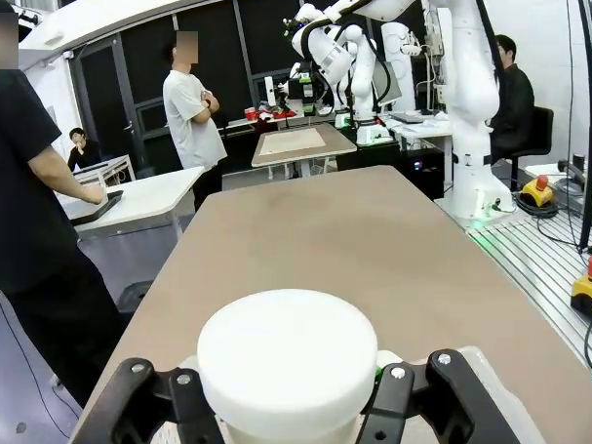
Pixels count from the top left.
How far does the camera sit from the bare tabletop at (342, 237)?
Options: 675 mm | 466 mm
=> 675 mm
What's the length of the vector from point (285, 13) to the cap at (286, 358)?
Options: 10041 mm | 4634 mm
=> 4634 mm
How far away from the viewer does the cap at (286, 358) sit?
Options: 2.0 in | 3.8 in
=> 3.8 in
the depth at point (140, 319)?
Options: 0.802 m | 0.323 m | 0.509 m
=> 0.509 m
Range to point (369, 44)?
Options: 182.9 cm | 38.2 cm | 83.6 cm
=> 182.9 cm
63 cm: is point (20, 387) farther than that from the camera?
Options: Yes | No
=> Yes
